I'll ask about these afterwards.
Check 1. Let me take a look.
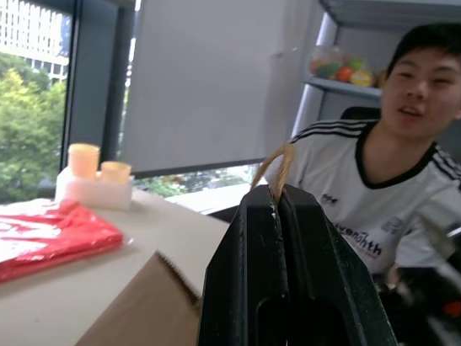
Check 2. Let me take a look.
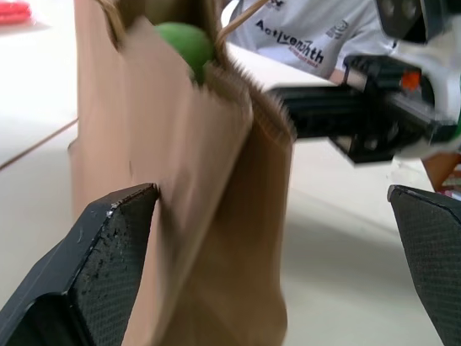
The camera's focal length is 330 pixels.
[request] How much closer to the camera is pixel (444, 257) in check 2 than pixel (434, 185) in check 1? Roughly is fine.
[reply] 64 cm
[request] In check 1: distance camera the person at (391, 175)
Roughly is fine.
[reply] 74 cm
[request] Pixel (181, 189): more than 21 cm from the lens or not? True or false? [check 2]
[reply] false
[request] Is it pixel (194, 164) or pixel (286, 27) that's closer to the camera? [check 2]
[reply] pixel (194, 164)
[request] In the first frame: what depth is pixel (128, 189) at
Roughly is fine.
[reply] 69 cm
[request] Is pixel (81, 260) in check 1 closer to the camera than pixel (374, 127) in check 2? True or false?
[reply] false
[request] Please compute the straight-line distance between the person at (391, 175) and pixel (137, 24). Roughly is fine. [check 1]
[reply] 79 cm
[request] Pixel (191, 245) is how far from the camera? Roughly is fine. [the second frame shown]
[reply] 9 cm
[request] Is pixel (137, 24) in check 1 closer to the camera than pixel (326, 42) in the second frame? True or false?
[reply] false
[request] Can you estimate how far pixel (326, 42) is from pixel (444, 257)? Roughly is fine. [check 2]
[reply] 80 cm
